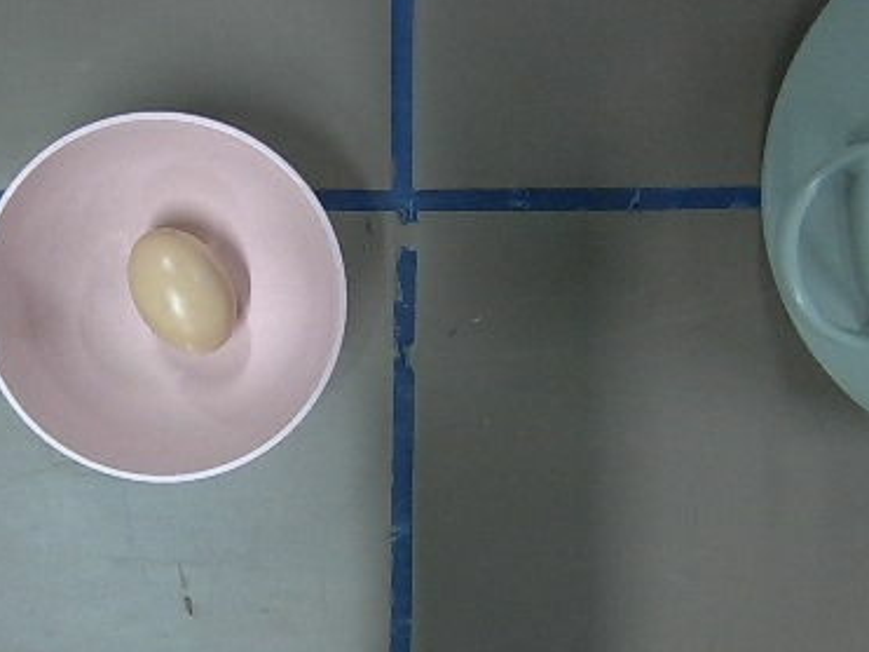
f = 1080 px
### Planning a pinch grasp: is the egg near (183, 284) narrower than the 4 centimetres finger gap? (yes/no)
No.

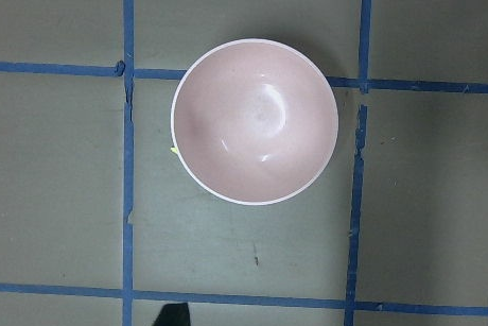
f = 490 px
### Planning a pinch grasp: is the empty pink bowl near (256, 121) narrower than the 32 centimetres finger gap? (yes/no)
Yes.

